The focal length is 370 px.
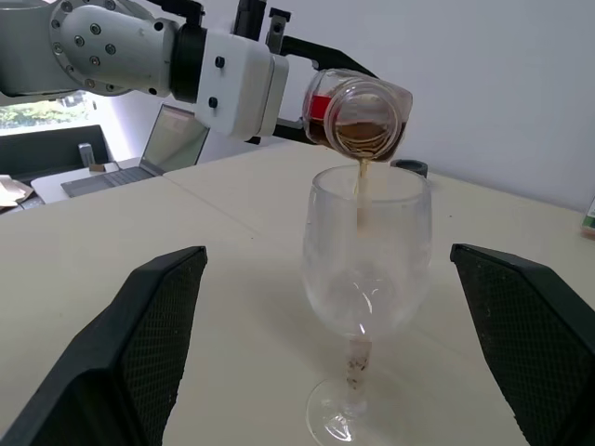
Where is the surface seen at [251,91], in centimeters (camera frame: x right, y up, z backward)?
(-1.9, 6.4, -17.8)

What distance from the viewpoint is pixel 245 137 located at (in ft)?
0.63

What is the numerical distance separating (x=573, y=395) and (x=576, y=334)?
0.01m

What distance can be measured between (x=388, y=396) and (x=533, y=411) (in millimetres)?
218

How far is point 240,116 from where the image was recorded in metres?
0.18

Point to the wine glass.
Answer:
[364, 269]

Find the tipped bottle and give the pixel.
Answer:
(357, 115)

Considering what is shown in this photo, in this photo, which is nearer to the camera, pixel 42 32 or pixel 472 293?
pixel 472 293

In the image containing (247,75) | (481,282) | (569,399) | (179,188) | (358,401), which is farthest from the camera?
(179,188)

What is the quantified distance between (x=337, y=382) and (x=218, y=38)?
0.799 ft

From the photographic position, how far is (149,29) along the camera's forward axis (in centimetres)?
20.5

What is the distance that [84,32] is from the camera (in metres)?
0.20

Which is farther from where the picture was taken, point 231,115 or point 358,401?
point 358,401

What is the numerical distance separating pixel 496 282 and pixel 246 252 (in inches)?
15.29

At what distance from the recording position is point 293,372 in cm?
28.8

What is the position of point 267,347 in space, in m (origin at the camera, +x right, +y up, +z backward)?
(-0.020, -0.106, -0.310)

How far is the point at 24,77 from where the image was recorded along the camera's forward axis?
21.0 cm

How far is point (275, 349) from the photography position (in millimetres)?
308

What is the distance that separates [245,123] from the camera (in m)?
0.18
